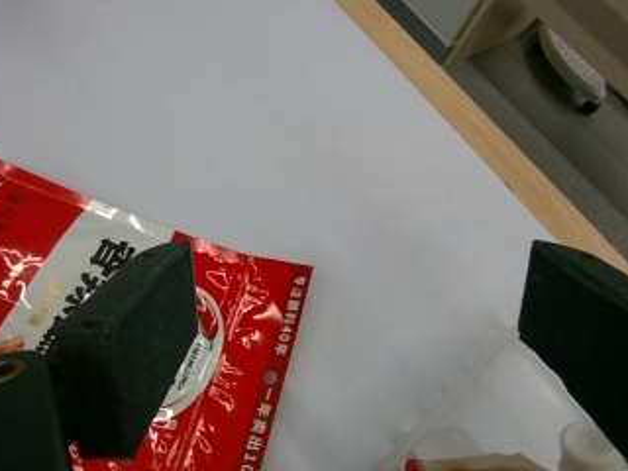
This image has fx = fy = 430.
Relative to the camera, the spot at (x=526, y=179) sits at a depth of 46.6 cm.
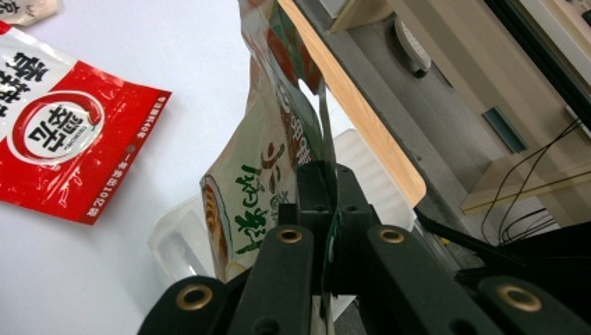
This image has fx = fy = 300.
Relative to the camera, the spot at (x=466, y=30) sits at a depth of 120.9 cm.
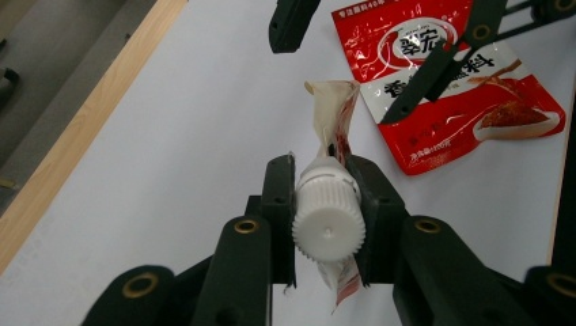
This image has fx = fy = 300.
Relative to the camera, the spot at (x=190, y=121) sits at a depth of 36.3 cm.
